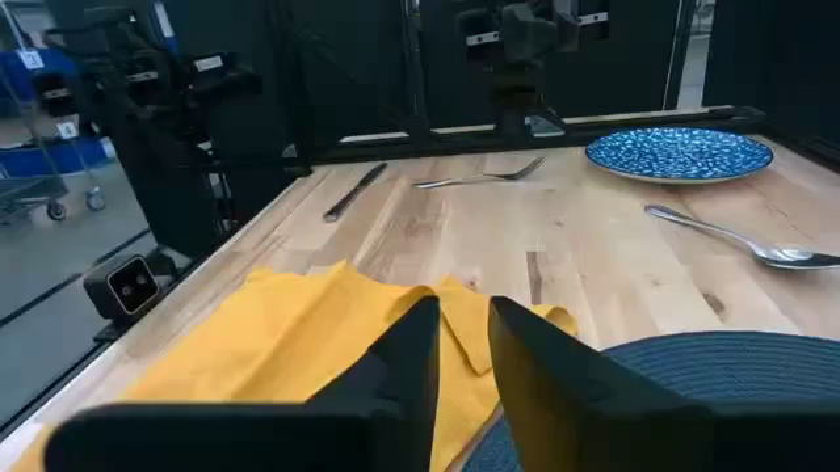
<question>To find the spoon at (785, 257) in a copy of this photo rotated 180 degrees, should you look on the left or right?</question>
<answer>left</answer>
<question>Sweeping left in the camera image, does the gripper travel toward or away from the spoon at (785, 257)?</question>
<answer>away from</answer>
